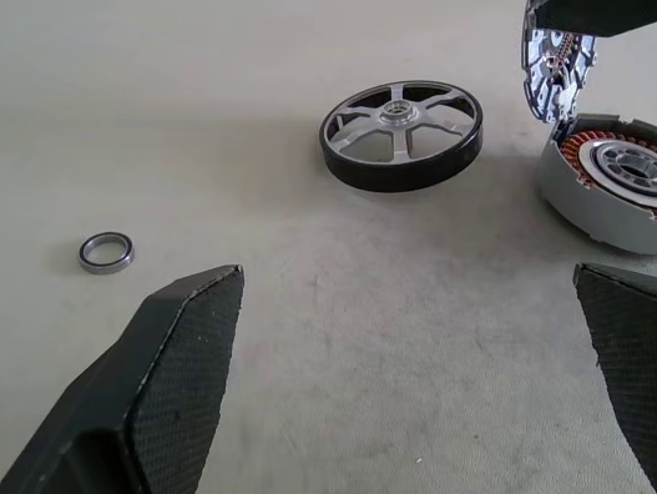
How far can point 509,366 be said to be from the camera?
0.148 meters

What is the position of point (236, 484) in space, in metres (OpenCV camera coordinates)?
(-0.022, 0.058, 0.120)

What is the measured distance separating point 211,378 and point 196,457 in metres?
0.012

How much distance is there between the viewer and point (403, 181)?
187 millimetres

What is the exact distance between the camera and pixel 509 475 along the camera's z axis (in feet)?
0.414

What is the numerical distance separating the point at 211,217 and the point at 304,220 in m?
0.035

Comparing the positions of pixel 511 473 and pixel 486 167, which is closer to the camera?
pixel 511 473

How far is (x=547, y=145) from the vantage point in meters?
0.197

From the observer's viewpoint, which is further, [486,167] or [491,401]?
[486,167]

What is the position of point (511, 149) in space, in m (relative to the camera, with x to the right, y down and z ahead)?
(0.088, -0.047, 0.229)

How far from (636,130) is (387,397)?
168 millimetres

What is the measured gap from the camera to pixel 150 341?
6.6 centimetres

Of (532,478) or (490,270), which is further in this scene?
(490,270)

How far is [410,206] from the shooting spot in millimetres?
197

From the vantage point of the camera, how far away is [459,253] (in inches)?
7.03

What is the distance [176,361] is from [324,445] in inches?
2.86

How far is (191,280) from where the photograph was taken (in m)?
0.087

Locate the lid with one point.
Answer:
(557,40)
